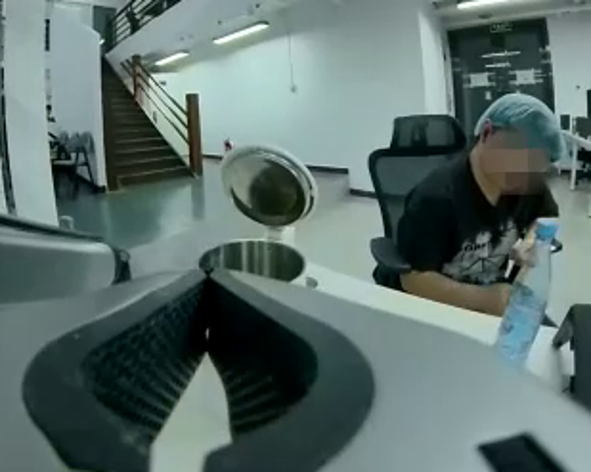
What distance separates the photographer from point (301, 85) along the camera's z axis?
3.99 metres

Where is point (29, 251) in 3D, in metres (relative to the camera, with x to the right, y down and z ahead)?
(-0.100, 0.014, 0.086)

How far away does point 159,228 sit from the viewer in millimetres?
2515

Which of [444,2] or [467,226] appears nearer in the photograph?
[467,226]

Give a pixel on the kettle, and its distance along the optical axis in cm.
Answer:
(255, 258), 41.7 cm

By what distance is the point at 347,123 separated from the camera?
12.624ft

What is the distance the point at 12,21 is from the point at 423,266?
6.623ft

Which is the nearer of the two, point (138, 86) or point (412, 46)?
point (412, 46)

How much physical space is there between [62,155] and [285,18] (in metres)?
4.03

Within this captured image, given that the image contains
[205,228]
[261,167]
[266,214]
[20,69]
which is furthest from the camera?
[205,228]

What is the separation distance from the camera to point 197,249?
2.28 metres

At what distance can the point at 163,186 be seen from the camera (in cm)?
363.2

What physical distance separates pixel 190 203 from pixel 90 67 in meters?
2.15

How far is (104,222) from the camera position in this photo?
2.44 metres

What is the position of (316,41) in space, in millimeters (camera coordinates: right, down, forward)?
(446, -2719, 3576)

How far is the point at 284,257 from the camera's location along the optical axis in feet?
1.33

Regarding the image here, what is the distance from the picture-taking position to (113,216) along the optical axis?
8.416 feet

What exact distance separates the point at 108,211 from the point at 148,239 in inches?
34.03
